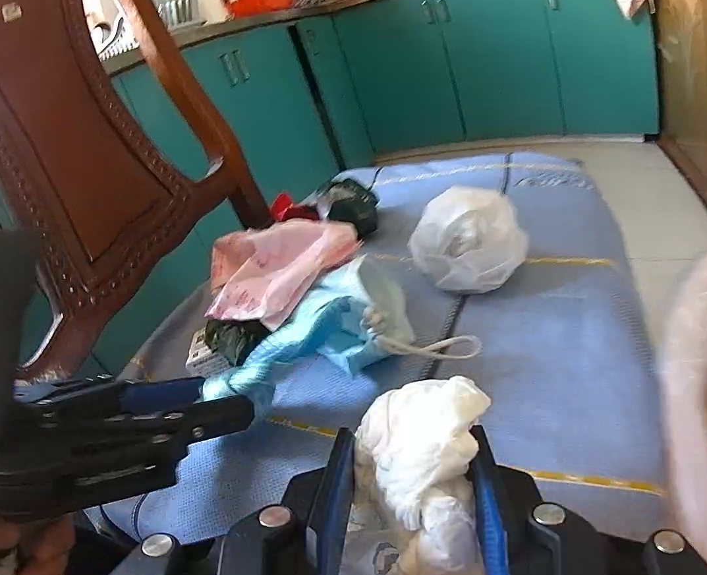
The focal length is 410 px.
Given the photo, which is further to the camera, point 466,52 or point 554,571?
point 466,52

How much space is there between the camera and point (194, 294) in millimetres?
391

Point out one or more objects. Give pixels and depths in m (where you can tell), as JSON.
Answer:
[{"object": "crumpled white tissue wad", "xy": [420, 475], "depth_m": 0.093}, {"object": "brown wooden chair", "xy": [57, 127]}, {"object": "white plastic bag", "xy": [466, 245], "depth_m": 0.232}]

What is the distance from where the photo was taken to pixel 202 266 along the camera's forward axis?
0.91m

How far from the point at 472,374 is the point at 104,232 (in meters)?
0.34

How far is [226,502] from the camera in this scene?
20.0 cm

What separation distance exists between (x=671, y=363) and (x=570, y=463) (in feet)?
0.21

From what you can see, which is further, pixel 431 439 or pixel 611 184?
pixel 611 184

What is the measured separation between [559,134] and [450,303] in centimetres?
155.7

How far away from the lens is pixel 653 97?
1.16m

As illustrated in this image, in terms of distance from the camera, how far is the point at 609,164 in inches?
48.28

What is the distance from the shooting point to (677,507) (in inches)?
3.14

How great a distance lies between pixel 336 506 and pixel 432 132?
1.75 meters

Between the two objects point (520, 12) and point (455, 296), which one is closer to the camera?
point (455, 296)

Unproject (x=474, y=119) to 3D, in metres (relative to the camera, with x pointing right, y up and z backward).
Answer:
(0.479, 0.715, -1.546)

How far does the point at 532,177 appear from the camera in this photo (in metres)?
0.36

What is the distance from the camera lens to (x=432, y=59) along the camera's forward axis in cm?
143.4

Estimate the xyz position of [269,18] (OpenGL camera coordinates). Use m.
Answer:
(-0.300, 0.862, -1.071)
